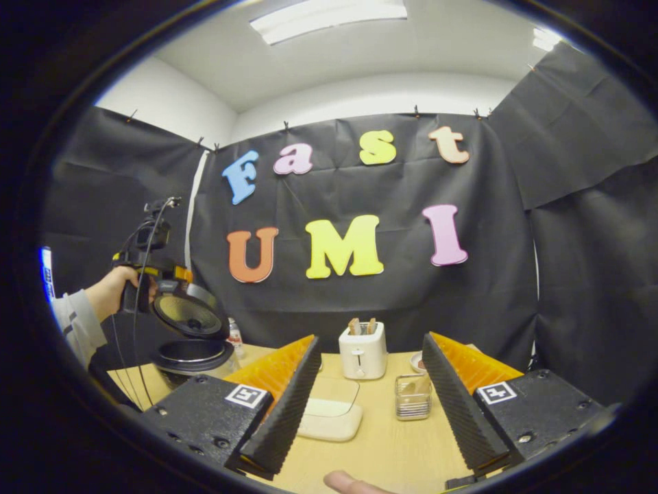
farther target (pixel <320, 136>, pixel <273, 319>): Pixel <320, 136>.
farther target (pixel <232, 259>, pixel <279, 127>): Pixel <279, 127>.
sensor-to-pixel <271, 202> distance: 1.142m.
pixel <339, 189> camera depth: 1.091m.
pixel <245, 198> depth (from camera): 1.187m.
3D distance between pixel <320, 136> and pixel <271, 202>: 0.550m.
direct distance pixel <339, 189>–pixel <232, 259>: 0.700m.
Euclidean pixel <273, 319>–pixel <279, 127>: 1.414m.
